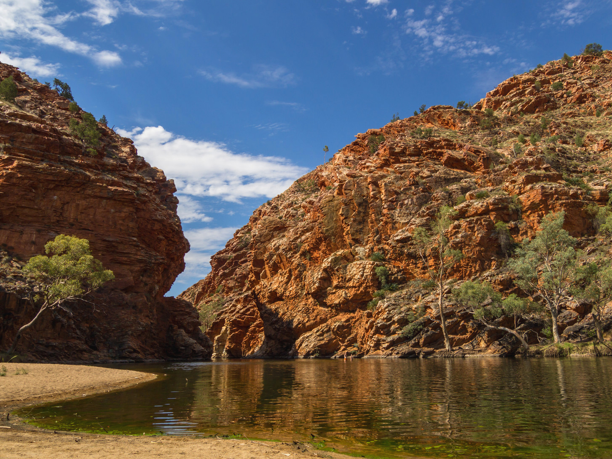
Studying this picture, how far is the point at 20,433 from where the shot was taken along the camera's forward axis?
32.3ft

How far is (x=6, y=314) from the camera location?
43.2 meters

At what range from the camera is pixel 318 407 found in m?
14.3

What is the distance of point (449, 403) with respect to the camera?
1383 cm

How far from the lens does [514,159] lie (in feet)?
232

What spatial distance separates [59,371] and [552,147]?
269 feet

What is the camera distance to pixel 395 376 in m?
26.0

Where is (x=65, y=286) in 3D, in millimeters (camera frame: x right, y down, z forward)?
(-23192, 5549, 39404)

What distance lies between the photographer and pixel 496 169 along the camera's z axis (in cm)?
7177

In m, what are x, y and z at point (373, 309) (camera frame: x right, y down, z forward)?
(10.56, 12.58, 62.68)

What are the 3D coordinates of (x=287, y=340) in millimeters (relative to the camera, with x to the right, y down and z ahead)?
(-3299, 20518, 73814)

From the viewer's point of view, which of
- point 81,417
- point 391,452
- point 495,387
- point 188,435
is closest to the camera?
point 391,452

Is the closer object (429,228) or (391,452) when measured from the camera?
(391,452)

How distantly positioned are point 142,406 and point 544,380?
1879cm

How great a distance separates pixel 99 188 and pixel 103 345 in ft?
72.6

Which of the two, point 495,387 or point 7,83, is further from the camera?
point 7,83

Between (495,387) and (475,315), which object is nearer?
(495,387)

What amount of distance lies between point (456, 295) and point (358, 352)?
1706 centimetres

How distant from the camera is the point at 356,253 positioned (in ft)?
234

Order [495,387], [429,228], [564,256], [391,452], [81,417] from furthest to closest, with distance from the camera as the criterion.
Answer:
[429,228] > [564,256] > [495,387] > [81,417] > [391,452]

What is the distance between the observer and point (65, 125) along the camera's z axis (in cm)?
6676

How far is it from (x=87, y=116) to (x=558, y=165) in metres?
80.2

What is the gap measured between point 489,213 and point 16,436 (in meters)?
65.0
